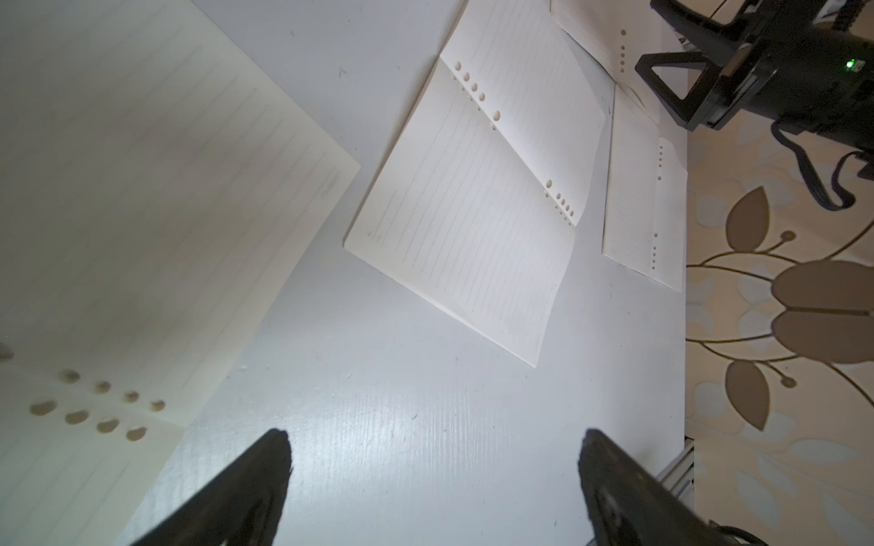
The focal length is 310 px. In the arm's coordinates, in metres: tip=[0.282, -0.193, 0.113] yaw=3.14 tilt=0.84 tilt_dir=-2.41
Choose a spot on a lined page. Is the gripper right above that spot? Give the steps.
Lined page: at (459, 226)
Spot straight below the gripper: (326, 375)
Error right in the image ≈ 0.097 m
Error up in the image ≈ 0.090 m
Image right, in the arm's axes = (cos(yaw), sin(yaw)) = (cos(3.14), sin(3.14)) = (-1.000, 0.002)
Image up, in the arm's axes = (-sin(yaw), cos(yaw)) = (-0.002, -1.000)
Move = error right × image right + error up × image up = 0.097 × (-1.000, 0.002) + 0.090 × (-0.002, -1.000) = (-0.097, -0.090) m
New position = tip + move = (0.282, -0.193) + (-0.097, -0.090) = (0.185, -0.283) m
Distance to move = √((-0.097)² + (-0.090)²) = 0.132 m
Lined up (within 0.02 m)? 0.132 ≥ 0.02, so no
